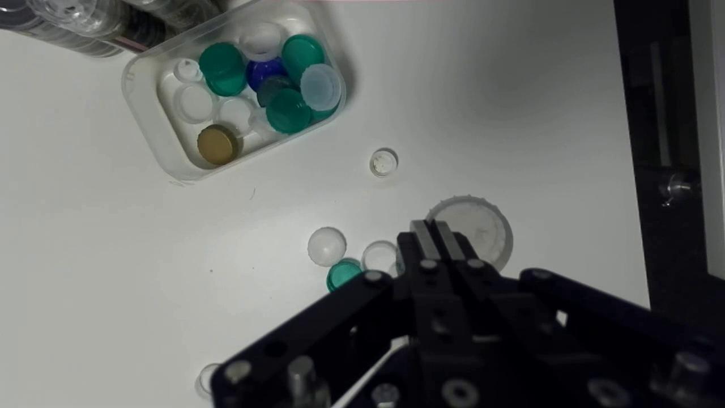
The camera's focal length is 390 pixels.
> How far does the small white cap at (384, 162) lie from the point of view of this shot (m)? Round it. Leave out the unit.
0.40
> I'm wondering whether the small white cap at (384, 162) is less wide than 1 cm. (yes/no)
no
